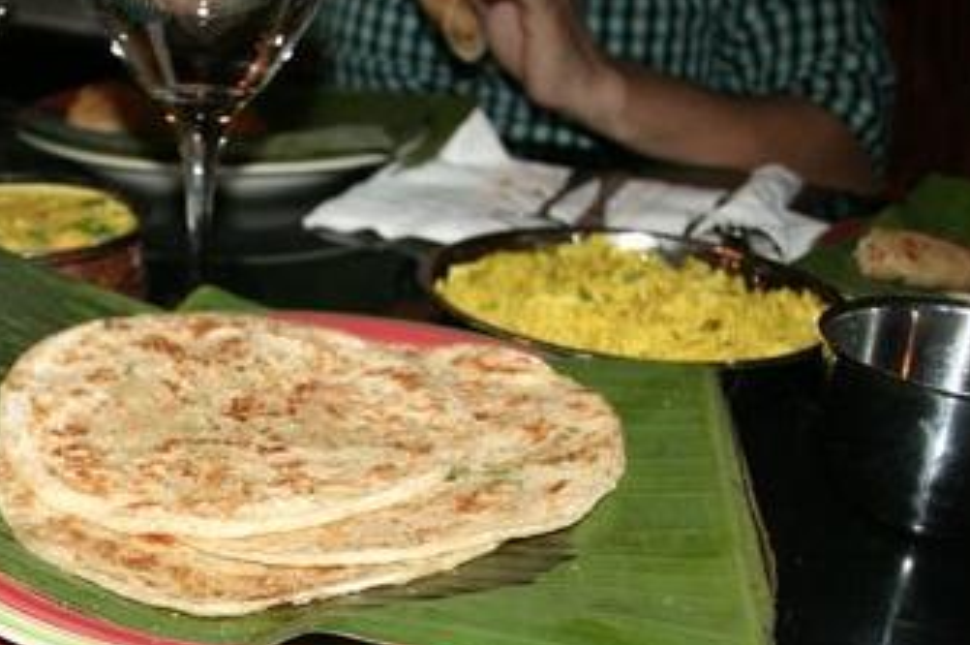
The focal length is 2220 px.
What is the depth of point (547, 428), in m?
0.885
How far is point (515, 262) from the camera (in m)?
1.139
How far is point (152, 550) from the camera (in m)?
0.811
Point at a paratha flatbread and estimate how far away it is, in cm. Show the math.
Position in the image: (181, 562)
Edges: (13, 527), (471, 556)
Size in pixels = sqrt((471 - 13)**2 + (556 - 527)**2) = 459 px
True size ~ 16.4 cm
Depth = focal length * true size / size in pixels = 2220 * 16.4 / 459 = 79.3 cm
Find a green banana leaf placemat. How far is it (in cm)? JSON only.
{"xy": [509, 605], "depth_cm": 75.5}
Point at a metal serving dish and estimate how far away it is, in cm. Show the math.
Position in the image: (637, 245)
Edges: (422, 262), (840, 297)
Size in pixels = sqrt((840 - 422)**2 + (297 - 262)**2) = 419 px
True size ~ 21.0 cm
Depth = focal length * true size / size in pixels = 2220 * 21.0 / 419 = 111.3 cm
